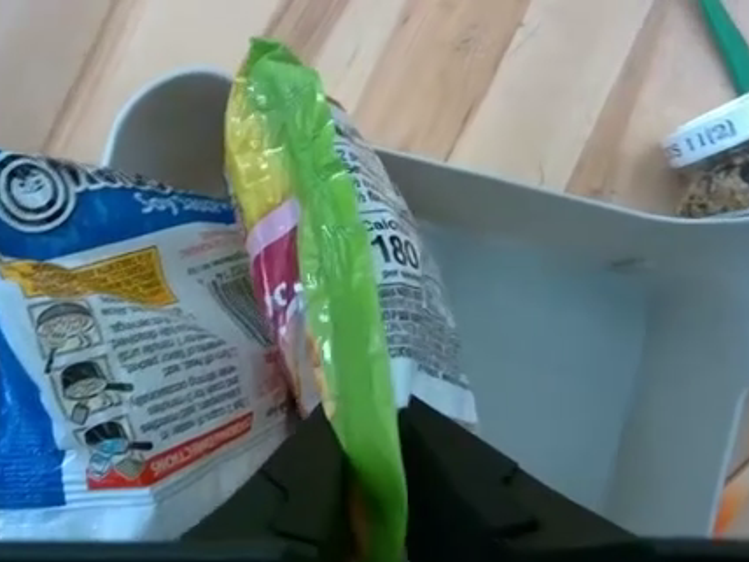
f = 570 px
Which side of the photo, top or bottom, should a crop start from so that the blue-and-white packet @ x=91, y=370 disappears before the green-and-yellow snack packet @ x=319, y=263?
bottom
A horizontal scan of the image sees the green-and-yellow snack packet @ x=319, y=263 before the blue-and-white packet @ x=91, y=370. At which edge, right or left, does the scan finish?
left
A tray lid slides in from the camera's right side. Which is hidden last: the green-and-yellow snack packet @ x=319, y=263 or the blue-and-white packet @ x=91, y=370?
the blue-and-white packet
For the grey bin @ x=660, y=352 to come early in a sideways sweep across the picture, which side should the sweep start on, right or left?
right
